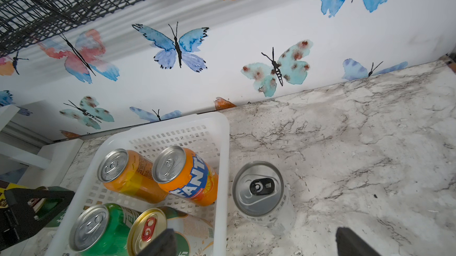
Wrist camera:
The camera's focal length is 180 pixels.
Leaving out the nearer of the silver can at (258, 191) and the plainer orange can at (127, 177) to the camera, is the silver can at (258, 191) the one left?
no
If the robot clears objects from left to right in the image, which does it pick first, the plainer orange can at (127, 177) or the silver can at (258, 191)?
the plainer orange can
Turn the photo upside down with a half-turn. Is the Fanta can at (190, 180) then to the left or right of the green can at (94, 231)?
left
If this photo were flipped left to right, which half would the green can at (94, 231) appear in, left or right?
right
Numbering the items starting from the image's right edge, which gets number 1, the silver can at (258, 191) or the plainer orange can at (127, 177)?
the silver can
If the plainer orange can at (127, 177) were moved to exactly where the silver can at (258, 191) is, would it look smaller in the photo?
no
